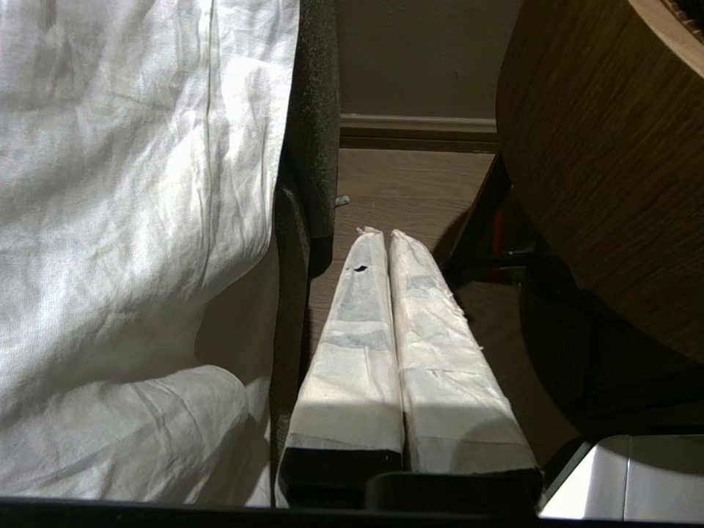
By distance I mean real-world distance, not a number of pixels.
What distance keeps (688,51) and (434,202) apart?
63.8cm

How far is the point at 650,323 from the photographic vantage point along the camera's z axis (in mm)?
291

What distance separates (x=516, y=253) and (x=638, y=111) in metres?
0.566

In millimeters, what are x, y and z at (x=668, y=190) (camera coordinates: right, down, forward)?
(145, -34, 221)

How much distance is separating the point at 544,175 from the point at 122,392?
0.856ft

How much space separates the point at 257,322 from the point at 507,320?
0.513m

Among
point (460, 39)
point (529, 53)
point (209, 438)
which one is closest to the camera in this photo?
point (209, 438)

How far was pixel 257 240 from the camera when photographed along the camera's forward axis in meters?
0.216

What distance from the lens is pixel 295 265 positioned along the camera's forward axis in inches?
20.08

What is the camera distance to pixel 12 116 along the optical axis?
0.436ft

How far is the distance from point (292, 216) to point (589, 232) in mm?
325

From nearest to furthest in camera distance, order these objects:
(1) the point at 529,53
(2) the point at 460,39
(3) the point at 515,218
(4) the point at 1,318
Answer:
1. (4) the point at 1,318
2. (1) the point at 529,53
3. (2) the point at 460,39
4. (3) the point at 515,218

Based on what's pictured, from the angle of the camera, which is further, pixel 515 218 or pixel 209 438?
pixel 515 218

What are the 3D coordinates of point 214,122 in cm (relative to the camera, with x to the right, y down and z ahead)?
(-5.9, -6.1, 20.5)

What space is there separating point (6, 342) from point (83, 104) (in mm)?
80

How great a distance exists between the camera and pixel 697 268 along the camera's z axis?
0.775ft

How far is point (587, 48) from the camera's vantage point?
231mm

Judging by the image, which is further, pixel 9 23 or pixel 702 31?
pixel 702 31

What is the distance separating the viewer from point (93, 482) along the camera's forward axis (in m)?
0.143

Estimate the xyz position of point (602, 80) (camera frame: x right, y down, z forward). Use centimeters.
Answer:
(11.8, -8.7, 22.7)

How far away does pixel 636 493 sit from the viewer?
1.397 feet

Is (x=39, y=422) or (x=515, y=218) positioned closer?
(x=39, y=422)

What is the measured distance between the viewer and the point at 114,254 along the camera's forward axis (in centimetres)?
15.5
